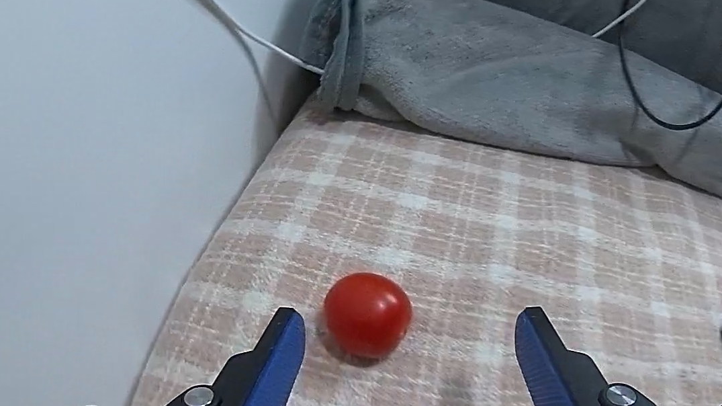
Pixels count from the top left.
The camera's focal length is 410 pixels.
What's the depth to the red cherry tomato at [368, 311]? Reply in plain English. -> The estimated depth of the red cherry tomato at [368, 311] from the camera is 5.6 inches.
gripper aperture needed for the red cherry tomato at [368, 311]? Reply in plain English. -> The span of the red cherry tomato at [368, 311] from edge to edge is 1.3 inches.
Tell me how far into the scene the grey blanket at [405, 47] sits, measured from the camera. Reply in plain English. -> The depth of the grey blanket at [405, 47] is 9.3 inches.
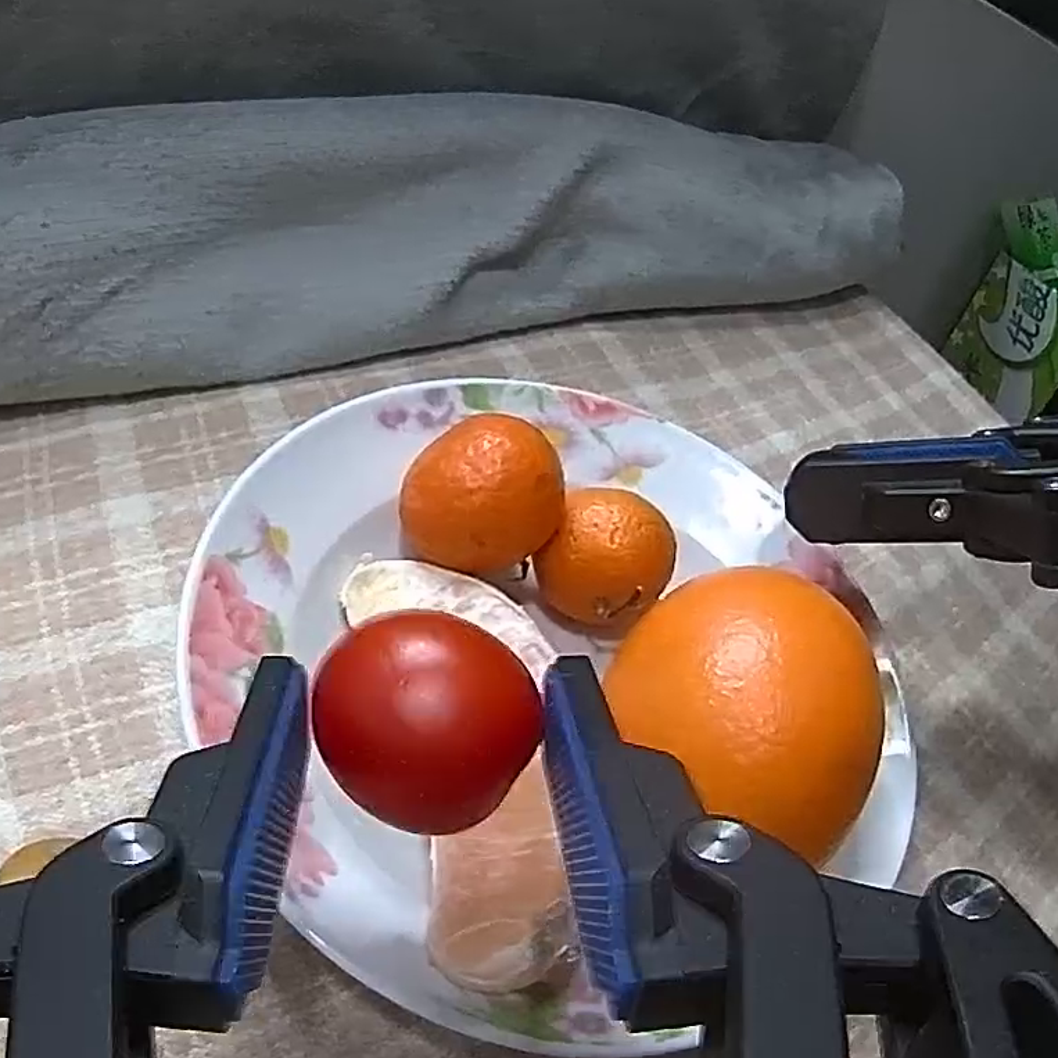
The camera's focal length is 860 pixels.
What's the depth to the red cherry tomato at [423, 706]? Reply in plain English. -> The estimated depth of the red cherry tomato at [423, 706] from the camera is 4.2 inches.
